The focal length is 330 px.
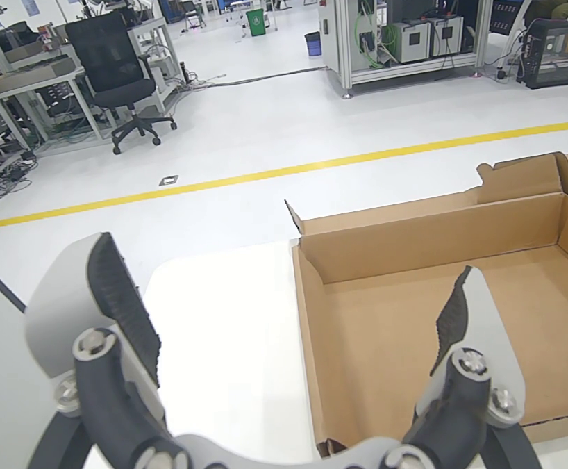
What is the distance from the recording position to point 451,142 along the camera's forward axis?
2090 mm

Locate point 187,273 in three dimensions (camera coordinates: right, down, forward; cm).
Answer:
(-13.9, 5.6, 47.5)

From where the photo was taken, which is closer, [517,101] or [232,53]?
[517,101]

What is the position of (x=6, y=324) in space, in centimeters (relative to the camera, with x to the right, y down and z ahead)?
(-43.2, 13.8, 49.1)

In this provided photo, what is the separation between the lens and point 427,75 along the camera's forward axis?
3.065 meters

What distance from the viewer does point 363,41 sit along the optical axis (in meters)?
2.841

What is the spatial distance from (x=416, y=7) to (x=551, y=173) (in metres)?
3.333

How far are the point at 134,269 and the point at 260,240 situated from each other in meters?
0.658

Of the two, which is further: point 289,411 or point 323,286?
point 323,286

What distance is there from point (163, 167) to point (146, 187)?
0.272 metres

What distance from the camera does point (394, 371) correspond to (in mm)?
302

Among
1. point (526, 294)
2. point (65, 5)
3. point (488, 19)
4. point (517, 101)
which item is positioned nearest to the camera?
point (526, 294)

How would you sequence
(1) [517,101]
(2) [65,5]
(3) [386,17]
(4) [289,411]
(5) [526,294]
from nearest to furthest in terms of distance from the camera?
(4) [289,411] < (5) [526,294] < (1) [517,101] < (3) [386,17] < (2) [65,5]

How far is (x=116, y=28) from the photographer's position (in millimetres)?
2794

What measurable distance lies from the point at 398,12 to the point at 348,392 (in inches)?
136.48

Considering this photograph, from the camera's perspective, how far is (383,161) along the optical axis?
2.045 metres

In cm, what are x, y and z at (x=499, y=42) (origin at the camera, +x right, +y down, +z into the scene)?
(193.1, -172.2, 292.6)

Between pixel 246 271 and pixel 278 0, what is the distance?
22.143ft

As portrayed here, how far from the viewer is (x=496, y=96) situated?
8.202 ft

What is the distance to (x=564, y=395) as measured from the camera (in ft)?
0.838

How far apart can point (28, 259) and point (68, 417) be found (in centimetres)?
233.0

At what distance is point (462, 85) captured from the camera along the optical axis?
2.750 m

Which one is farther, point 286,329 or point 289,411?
point 286,329
